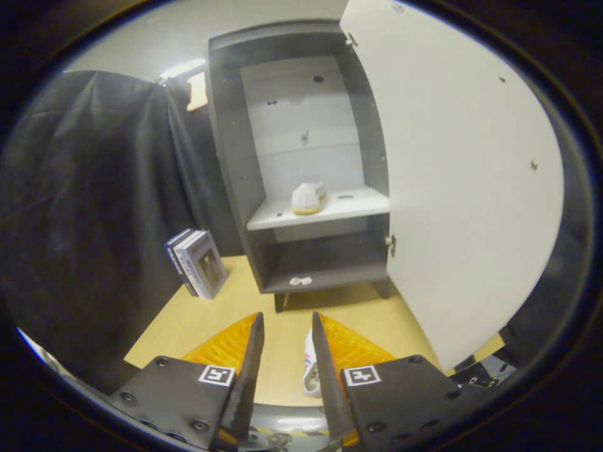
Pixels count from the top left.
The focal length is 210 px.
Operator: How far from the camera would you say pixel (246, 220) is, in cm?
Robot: 47.8 centimeters
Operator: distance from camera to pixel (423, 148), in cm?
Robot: 26.1 centimeters
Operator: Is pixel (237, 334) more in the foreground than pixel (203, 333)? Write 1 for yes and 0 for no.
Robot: 1
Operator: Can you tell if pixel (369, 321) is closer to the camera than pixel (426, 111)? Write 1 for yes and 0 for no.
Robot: 0
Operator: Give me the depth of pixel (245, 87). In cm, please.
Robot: 54.9 centimeters
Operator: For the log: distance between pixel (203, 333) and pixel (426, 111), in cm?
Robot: 83.3 centimeters
